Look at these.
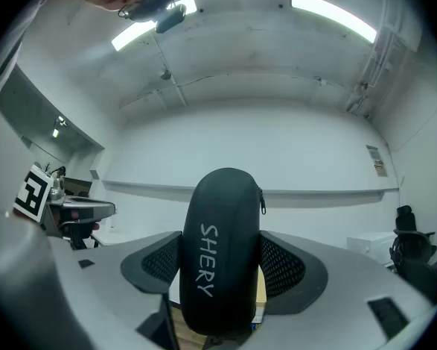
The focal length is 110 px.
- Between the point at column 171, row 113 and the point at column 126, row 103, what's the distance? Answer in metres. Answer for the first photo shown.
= 1.28
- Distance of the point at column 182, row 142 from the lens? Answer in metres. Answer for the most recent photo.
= 1.57
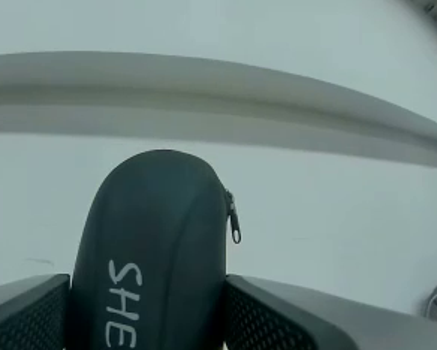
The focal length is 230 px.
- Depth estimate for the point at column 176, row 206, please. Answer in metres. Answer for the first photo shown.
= 1.37
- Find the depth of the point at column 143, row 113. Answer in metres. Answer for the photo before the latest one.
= 2.17
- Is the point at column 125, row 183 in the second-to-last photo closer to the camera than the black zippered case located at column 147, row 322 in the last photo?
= No
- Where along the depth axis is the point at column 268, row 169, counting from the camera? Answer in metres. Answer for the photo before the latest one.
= 1.20
